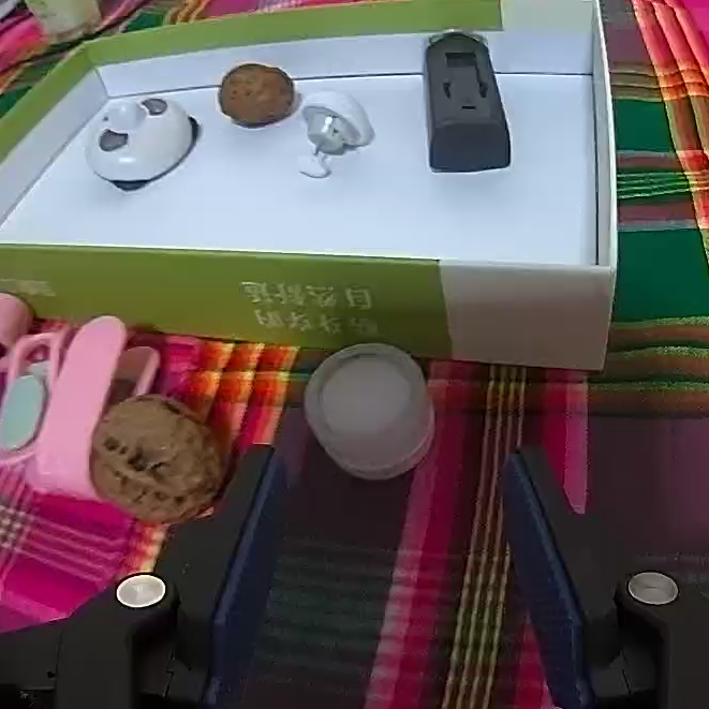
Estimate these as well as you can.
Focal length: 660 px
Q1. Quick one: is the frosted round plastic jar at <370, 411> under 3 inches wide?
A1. yes

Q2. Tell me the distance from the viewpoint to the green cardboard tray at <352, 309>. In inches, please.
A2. 6.1 inches

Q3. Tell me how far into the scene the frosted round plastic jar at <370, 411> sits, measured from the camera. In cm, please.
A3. 14.1 centimeters

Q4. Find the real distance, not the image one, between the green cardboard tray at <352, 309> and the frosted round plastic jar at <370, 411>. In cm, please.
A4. 2.7 centimeters

